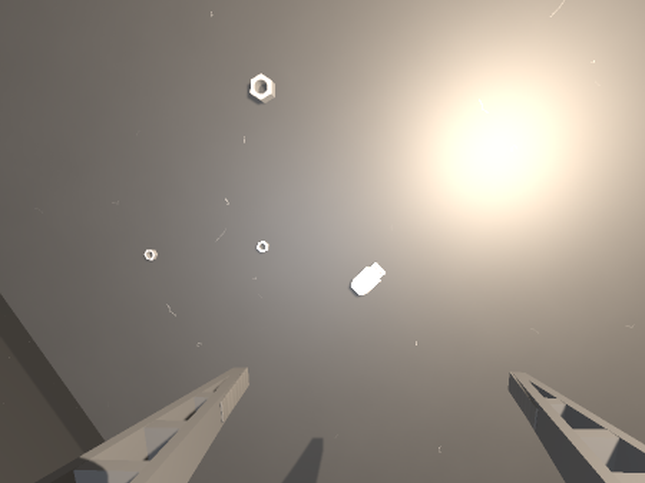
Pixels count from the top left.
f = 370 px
To bring the tool in line with the surface at (280, 141), nudge it left.
Relative to the jaws and in their own frame, the nut @ (258, 83) is 4 inches left, 6 inches up and 9 inches forward.
Relative to my fingers, the surface at (303, 129) is on my left.
